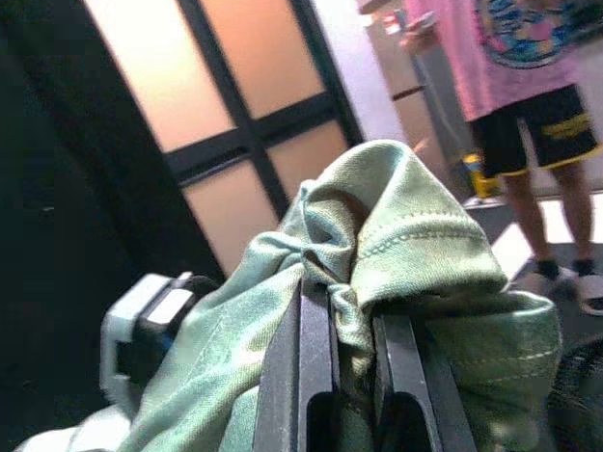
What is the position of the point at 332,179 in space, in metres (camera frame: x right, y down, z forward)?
(0.008, -0.012, 0.099)

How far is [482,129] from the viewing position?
48.40 inches

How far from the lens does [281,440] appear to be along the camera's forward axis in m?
0.066

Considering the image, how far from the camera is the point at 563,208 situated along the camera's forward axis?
1.219m

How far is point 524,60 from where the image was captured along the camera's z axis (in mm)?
1103

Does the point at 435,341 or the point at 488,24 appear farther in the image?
the point at 488,24

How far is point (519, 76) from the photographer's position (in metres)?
1.128

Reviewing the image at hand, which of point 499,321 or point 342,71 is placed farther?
point 342,71

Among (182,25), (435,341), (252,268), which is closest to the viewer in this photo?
(435,341)

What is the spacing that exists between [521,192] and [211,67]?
40.31 inches

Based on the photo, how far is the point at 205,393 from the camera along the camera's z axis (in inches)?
4.06

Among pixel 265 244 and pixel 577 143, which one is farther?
pixel 577 143

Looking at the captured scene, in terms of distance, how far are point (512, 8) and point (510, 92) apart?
0.733 feet

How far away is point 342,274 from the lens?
0.091 m

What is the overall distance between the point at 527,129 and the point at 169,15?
1.073m

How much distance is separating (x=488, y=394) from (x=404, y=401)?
0.102 feet

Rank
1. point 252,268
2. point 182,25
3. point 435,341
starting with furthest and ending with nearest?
point 182,25 → point 252,268 → point 435,341

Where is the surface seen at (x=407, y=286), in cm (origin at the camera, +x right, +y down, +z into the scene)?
(2.1, 1.2, 8.0)

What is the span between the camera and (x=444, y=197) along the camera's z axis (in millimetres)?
91

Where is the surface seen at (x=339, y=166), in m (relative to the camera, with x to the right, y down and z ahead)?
(0.009, -0.015, 0.100)

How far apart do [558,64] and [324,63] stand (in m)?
0.666

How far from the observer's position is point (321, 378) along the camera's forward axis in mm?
71

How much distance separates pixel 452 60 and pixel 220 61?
0.731 metres
